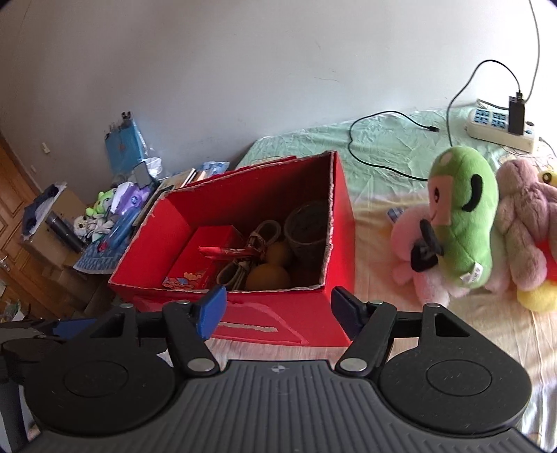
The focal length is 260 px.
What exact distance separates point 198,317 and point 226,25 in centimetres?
71.4

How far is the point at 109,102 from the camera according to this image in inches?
31.23

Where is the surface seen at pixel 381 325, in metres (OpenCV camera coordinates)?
(0.032, 0.032, 0.074)

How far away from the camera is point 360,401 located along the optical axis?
0.04 m

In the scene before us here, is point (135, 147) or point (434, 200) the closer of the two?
point (434, 200)

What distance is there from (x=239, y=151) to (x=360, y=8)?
1.911 feet

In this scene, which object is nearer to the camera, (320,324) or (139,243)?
(320,324)

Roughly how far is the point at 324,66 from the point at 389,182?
358 mm

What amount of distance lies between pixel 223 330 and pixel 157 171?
2.572ft

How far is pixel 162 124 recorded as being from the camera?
2.695ft

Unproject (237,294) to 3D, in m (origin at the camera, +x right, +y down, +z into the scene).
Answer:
(-0.035, 0.057, 0.206)

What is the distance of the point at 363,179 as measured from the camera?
45.7 centimetres

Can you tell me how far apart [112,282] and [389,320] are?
1.101 feet

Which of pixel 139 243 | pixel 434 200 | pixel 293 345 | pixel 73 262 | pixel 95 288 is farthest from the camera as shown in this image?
pixel 95 288

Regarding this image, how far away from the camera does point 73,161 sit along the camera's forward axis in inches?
45.42

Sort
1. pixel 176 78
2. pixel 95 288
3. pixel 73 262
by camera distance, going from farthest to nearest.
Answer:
pixel 95 288, pixel 73 262, pixel 176 78

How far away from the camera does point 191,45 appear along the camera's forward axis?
1.900ft

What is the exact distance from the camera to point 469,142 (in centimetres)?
40.9

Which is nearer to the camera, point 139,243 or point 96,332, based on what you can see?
point 96,332

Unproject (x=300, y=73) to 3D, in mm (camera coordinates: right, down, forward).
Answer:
(53, -392, 587)

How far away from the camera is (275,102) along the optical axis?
2.207ft

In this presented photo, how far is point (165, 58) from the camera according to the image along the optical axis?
62.3 centimetres

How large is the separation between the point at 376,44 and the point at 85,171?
1556 mm
